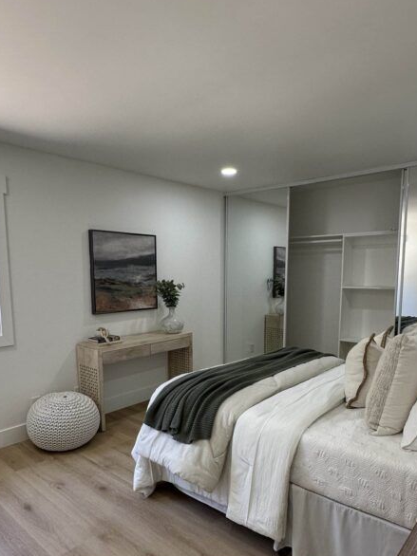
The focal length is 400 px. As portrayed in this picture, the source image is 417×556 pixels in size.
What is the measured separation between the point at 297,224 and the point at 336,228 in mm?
457

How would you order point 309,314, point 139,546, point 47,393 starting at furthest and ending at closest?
point 309,314
point 47,393
point 139,546

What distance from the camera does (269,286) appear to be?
215 inches

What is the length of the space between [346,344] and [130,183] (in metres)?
2.99

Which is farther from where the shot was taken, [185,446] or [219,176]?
[219,176]

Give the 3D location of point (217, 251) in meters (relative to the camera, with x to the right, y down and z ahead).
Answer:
(0.12, -0.30, 5.15)

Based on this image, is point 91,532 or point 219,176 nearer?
point 91,532

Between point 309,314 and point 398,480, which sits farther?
point 309,314

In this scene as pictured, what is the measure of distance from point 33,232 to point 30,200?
0.86 ft

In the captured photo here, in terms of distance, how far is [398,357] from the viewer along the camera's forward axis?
1881mm

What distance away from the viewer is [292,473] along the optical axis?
1858 mm

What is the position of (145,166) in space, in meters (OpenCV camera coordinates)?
(-0.60, -1.04, 3.91)

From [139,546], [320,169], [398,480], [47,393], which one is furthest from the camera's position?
[320,169]

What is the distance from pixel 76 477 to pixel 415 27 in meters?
3.11

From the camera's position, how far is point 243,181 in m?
4.61

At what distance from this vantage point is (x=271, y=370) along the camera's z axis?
2760 millimetres

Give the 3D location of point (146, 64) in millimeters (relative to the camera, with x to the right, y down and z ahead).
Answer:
(-298, -1008, 2015)

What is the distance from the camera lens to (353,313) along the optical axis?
14.8 ft

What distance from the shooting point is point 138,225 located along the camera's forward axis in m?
4.18

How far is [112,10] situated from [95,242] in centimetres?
235

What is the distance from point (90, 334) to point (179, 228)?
162 cm

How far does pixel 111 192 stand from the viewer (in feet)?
12.9

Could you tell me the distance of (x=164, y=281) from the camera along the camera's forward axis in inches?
172
